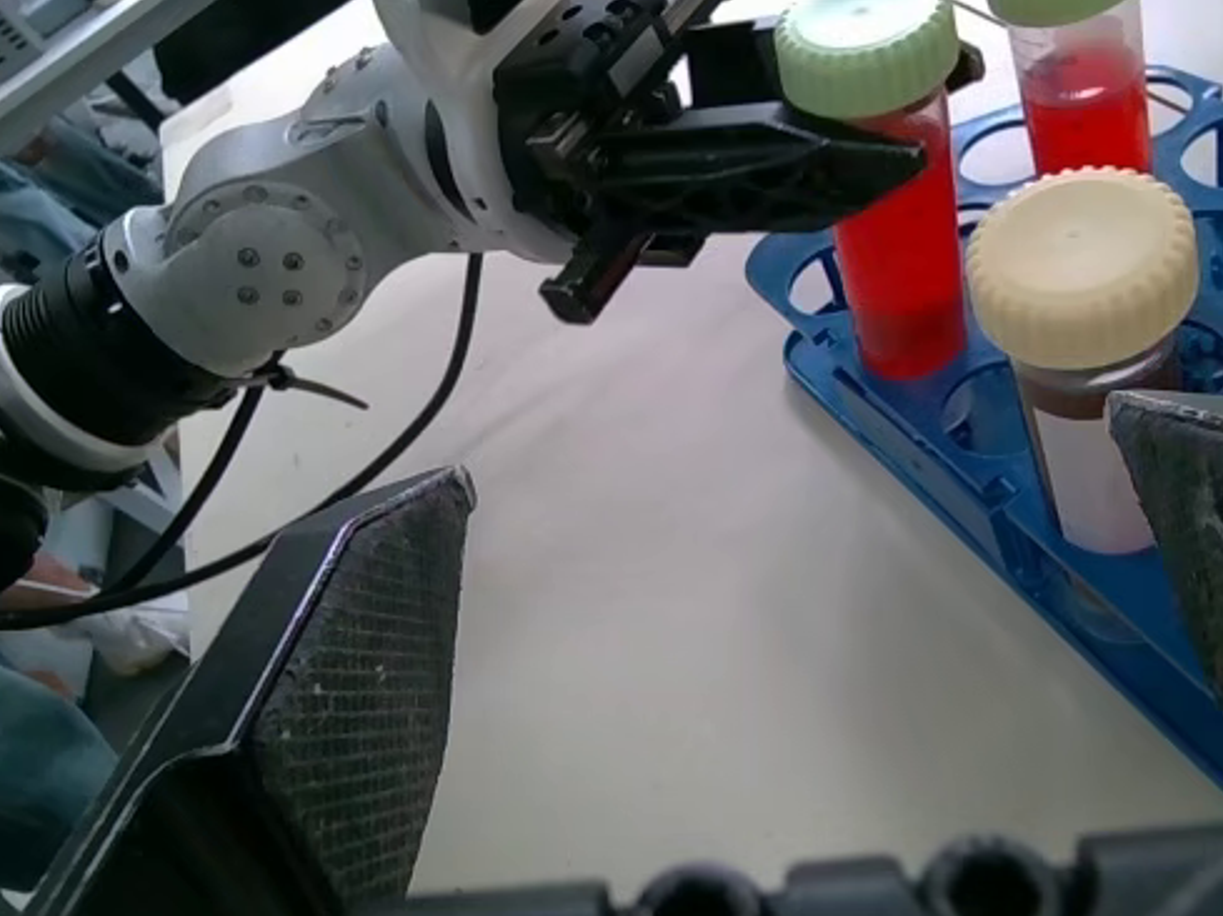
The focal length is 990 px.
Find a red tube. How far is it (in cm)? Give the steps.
Pixel: (899, 249)
Edge pixels: (835, 241), (957, 232)
Apparent span = √((957 - 835)² + (241 - 232)²) = 122 px
Actual span ≈ 2.7 cm
Depth = focal length · actual span / apparent span = 990 · 2.7 / 122 = 21.9 cm
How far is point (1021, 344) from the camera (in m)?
0.16
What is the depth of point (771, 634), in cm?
25.9
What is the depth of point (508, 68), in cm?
21.8
